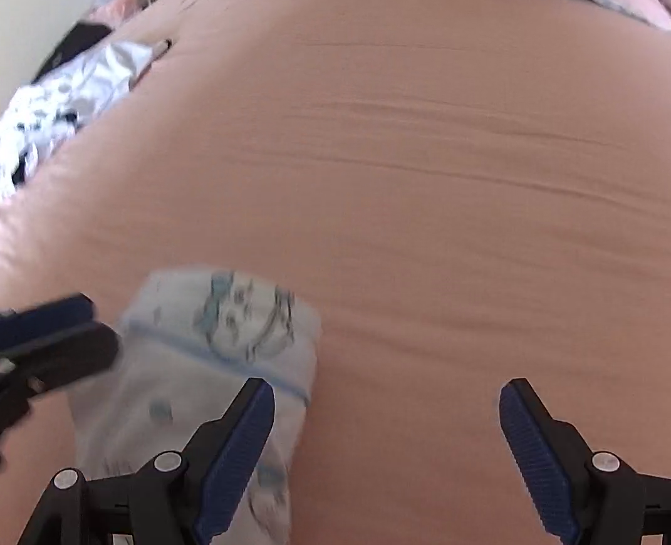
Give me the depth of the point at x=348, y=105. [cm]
Somewhere near 29.0 centimeters.
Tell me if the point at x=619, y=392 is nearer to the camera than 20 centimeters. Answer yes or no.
Yes.
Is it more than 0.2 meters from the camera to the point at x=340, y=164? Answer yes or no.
Yes.
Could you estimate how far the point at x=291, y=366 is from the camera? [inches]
I'd estimate 5.7 inches.
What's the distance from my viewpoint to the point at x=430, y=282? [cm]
The depth is 18.6 centimeters.
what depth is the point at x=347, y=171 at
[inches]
About 9.7 inches from the camera.
